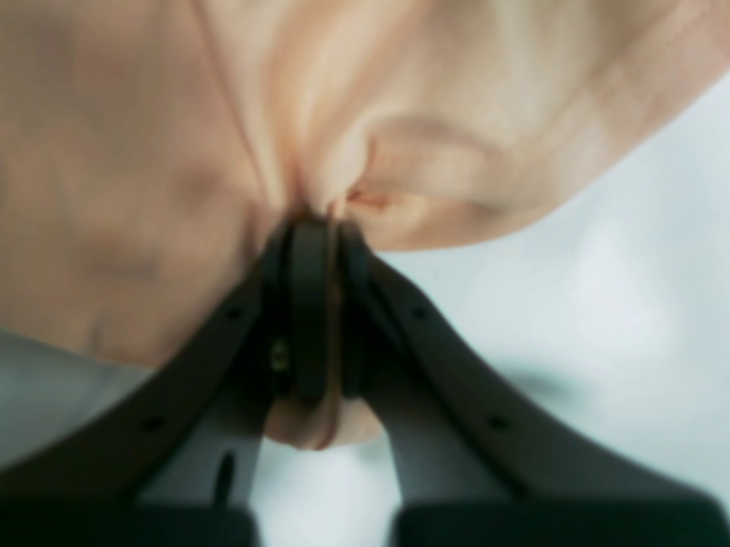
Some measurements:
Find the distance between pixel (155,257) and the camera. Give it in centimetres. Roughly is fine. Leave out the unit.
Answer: 12
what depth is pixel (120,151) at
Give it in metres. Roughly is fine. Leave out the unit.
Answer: 0.12
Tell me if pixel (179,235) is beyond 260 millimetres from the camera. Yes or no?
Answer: No
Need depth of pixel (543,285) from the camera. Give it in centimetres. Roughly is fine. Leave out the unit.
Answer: 15
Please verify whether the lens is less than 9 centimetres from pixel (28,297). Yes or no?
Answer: No
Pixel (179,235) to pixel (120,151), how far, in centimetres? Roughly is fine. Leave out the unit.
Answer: 3
